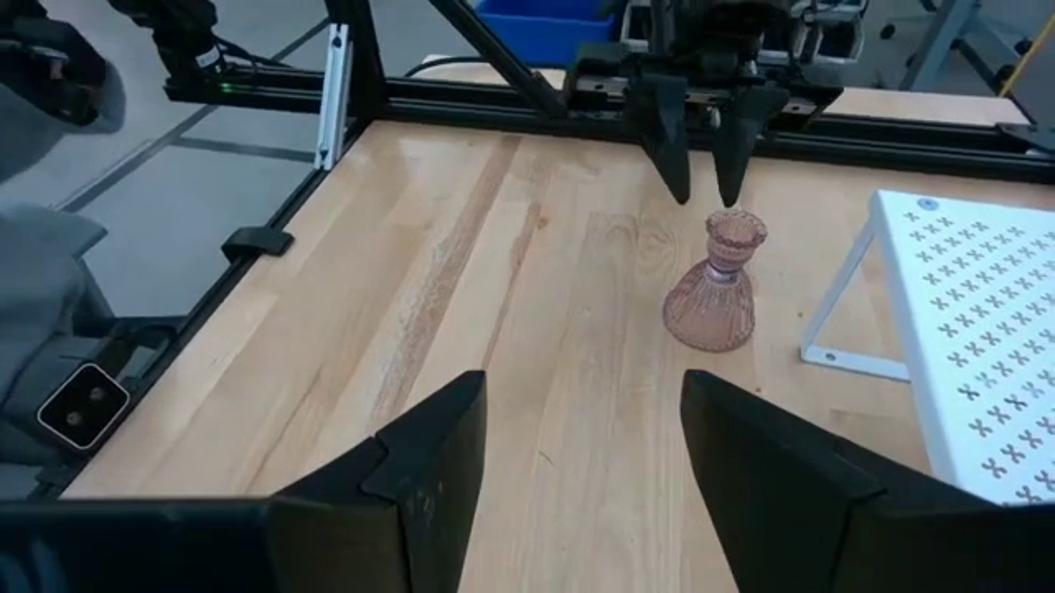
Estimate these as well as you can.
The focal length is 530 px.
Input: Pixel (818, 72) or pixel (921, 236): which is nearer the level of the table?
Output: pixel (921, 236)
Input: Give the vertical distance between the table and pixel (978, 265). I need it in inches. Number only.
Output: 5.4
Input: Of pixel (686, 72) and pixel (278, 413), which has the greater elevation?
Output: pixel (686, 72)
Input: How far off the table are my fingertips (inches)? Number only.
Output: 8.7
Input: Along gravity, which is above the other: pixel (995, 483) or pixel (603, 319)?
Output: pixel (995, 483)
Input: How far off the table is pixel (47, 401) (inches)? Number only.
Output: 2.0
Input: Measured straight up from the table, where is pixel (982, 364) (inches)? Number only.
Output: 5.4
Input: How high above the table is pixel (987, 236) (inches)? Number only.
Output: 5.4
